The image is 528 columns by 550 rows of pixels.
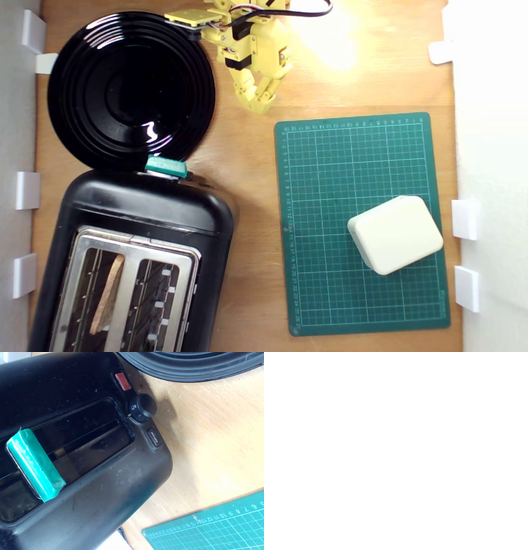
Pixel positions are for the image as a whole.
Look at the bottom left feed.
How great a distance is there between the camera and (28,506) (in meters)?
0.171

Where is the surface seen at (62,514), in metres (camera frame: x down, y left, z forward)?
(0.057, 0.063, 0.182)

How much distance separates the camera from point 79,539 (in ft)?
0.625

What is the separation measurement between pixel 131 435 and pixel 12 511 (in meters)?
0.152

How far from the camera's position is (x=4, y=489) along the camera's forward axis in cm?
16.5

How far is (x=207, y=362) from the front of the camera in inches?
8.78

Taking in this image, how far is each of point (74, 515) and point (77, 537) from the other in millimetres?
21

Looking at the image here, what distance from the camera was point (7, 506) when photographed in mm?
163

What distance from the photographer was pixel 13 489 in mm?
169

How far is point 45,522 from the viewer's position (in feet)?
0.569

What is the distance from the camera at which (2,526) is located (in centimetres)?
15.7

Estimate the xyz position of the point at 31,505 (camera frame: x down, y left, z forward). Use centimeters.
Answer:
(4.7, 8.6, 17.2)

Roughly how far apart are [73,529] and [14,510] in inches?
2.10

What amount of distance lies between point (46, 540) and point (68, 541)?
0.75 inches
